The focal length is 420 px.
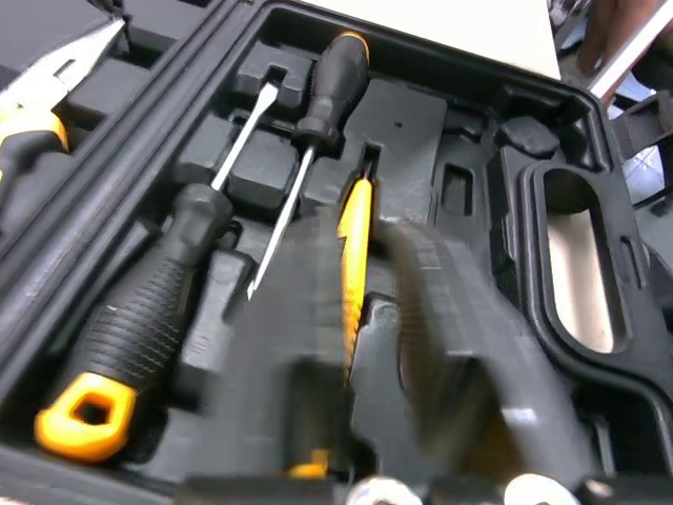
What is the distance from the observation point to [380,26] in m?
0.23

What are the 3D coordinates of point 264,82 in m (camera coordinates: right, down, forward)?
(-0.035, -0.081, 0.197)

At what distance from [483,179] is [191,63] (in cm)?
14.2

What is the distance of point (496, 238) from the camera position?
167 mm

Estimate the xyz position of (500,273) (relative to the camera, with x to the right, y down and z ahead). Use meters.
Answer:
(0.063, 0.008, 0.159)

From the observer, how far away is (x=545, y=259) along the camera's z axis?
15.2cm

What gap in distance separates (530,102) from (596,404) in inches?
6.14

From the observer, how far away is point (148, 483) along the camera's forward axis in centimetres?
9.7

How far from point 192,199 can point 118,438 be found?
75 mm

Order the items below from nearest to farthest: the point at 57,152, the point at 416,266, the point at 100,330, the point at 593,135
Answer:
the point at 416,266 < the point at 100,330 < the point at 57,152 < the point at 593,135

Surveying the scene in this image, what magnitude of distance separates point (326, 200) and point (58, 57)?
5.49 inches

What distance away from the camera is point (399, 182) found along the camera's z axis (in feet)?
0.56

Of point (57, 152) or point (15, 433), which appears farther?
point (57, 152)

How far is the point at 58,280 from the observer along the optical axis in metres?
0.11

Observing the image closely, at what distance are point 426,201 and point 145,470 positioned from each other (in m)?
0.13

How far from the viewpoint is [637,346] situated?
0.14 m

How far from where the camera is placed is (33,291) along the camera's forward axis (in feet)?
0.36

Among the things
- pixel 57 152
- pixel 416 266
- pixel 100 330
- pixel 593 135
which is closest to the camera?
pixel 416 266

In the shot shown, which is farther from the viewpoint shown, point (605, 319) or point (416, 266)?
point (605, 319)

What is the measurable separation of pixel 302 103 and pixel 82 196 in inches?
4.18

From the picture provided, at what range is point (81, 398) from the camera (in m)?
0.10

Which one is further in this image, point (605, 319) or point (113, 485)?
point (605, 319)

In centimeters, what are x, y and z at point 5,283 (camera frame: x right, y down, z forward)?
(-8.9, 0.9, 10.9)
